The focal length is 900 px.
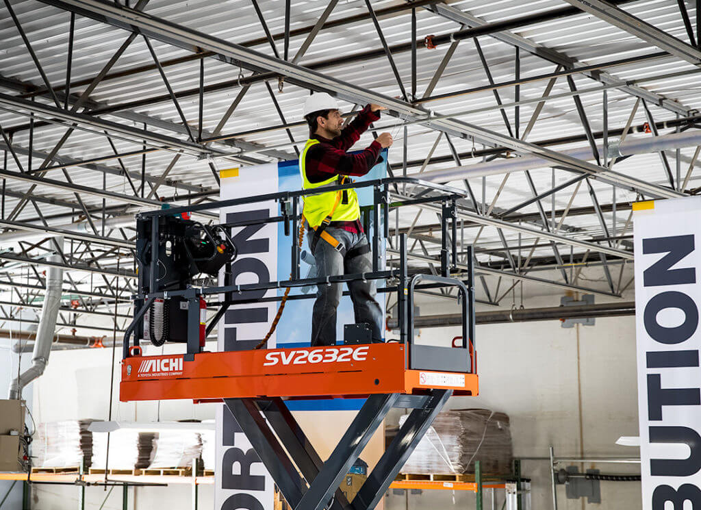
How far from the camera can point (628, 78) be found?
39.8 ft

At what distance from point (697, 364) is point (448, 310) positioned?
1658cm

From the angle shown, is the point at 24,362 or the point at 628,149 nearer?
the point at 628,149

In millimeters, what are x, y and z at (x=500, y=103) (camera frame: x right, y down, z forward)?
(1940, -1971, 11617)

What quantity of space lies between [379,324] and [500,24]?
5043 millimetres

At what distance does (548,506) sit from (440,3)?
51.6 feet

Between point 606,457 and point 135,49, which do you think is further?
point 606,457

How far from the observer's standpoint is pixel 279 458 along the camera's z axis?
6.61 metres

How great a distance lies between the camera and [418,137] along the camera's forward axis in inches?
566

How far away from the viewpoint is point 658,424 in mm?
8836

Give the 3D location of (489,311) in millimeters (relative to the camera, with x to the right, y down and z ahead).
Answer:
(3611, 1480, 23328)

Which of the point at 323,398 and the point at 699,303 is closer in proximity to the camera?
the point at 323,398

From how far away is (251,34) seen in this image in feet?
35.1

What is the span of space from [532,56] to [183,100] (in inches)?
195

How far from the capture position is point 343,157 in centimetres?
635

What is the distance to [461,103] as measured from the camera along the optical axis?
42.4 feet

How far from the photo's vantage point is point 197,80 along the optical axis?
12.2 meters

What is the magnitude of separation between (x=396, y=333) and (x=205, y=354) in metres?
18.2

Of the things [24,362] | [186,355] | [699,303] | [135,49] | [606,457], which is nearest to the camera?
[186,355]

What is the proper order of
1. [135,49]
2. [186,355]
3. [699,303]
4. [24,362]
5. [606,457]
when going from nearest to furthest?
[186,355] < [699,303] < [135,49] < [606,457] < [24,362]

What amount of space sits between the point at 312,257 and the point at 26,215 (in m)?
13.9

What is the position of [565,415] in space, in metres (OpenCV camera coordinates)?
(5.36, 4.00, 22.28)

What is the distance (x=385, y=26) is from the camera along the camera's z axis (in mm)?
10445
